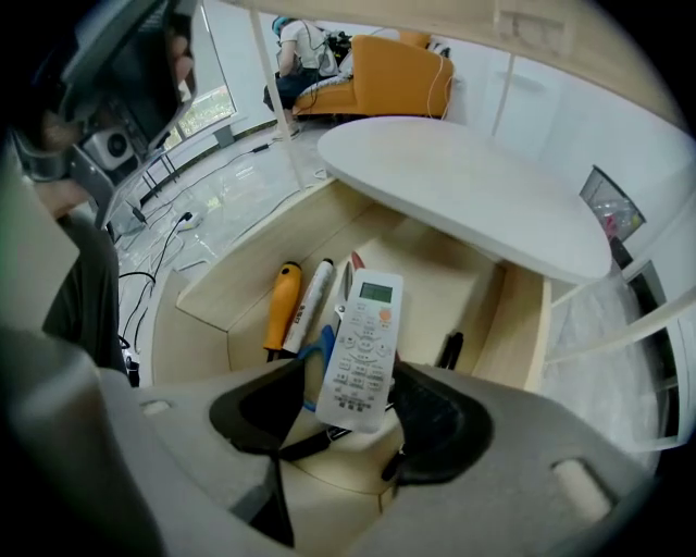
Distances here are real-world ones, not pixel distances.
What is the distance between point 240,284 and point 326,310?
0.091m

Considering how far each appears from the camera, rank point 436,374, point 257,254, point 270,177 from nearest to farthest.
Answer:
point 436,374
point 257,254
point 270,177

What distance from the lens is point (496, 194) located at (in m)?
0.096

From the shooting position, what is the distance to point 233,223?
44.3 cm

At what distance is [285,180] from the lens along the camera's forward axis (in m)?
0.565

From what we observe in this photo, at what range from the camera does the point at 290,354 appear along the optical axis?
138mm

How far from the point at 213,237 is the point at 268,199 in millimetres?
217

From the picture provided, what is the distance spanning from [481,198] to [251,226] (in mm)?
505

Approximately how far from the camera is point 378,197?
9.8 centimetres

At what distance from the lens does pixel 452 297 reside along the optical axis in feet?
0.520

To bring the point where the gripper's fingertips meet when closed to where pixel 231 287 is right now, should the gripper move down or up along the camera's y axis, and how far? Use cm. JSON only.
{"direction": "up", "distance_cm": 4.4}

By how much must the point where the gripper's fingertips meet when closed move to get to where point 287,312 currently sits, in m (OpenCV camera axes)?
(-0.055, -0.020, 0.045)

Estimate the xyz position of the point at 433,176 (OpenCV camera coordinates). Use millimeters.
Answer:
(63, -78, 107)

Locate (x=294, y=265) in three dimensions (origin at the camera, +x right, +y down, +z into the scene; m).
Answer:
(-0.062, -0.013, 0.170)

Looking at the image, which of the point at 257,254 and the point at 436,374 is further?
the point at 257,254

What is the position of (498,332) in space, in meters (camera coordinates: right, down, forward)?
(0.139, 0.051, 0.121)

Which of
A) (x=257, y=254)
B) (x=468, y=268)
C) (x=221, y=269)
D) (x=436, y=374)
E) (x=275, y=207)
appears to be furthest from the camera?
(x=275, y=207)

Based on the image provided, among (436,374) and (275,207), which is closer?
(436,374)

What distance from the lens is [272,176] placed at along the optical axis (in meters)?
0.608

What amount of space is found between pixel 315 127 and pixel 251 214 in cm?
133.8

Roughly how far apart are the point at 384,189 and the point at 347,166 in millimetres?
47

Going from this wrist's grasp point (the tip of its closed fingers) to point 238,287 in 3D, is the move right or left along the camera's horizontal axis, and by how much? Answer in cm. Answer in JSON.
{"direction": "left", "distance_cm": 10.7}

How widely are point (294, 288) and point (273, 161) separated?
3.116ft

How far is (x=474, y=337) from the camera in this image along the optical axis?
0.137m

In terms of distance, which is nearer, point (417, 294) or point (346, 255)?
point (417, 294)

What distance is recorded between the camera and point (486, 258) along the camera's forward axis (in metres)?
0.180

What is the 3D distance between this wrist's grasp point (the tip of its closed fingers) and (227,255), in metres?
0.126
